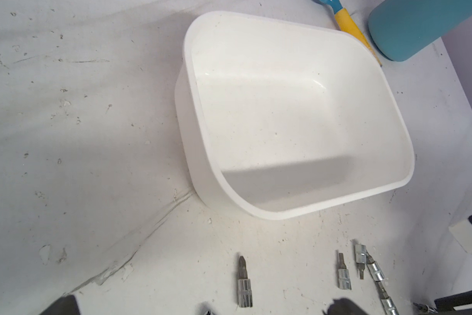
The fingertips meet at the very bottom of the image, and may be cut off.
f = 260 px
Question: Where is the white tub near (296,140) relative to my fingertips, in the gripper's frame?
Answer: You'd move 10.2 centimeters to the right, 2.3 centimeters down and 21.4 centimeters forward.

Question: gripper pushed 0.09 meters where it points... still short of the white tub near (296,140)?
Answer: Yes

